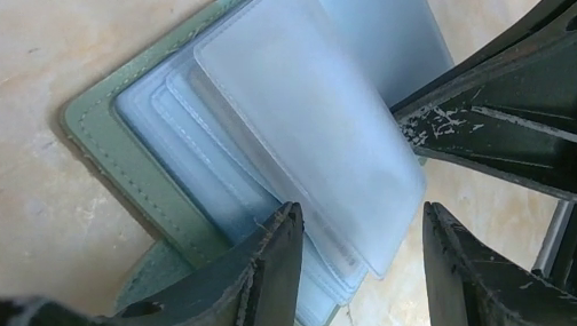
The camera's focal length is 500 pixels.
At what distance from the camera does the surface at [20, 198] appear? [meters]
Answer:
0.121 meters.
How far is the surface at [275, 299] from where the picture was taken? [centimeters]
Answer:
10.1 centimeters.
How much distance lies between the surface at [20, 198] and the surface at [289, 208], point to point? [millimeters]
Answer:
63 millimeters.
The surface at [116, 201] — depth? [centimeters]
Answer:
13.4 centimeters.
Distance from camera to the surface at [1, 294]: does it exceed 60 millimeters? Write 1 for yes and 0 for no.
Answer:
1
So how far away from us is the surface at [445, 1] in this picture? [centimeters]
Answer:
24.6 centimeters.
